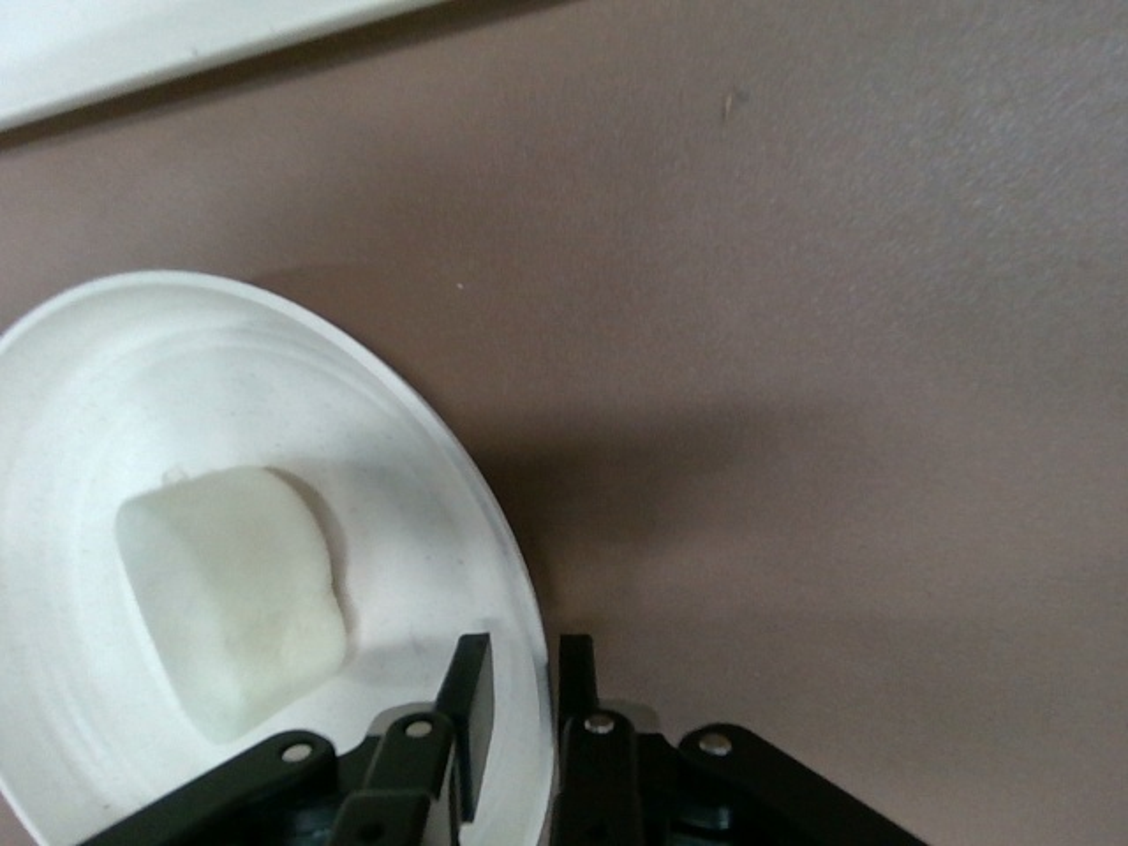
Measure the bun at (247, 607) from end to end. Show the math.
Real size ≈ 6.1 cm
Opposite edges: (191, 479), (290, 703)
Size in pixels = √((290 - 191)² + (703 - 479)²) = 245 px
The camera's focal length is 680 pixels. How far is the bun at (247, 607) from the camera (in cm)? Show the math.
Distance from the camera = focal length · real size / size in pixels = 680 · 6.1 / 245 = 16.9 cm
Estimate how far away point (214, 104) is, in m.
0.177
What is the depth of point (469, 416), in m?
0.169
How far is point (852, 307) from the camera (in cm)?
13.9
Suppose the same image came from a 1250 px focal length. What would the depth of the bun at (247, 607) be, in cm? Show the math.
Distance from the camera = focal length · real size / size in pixels = 1250 · 6.1 / 245 = 31.1 cm
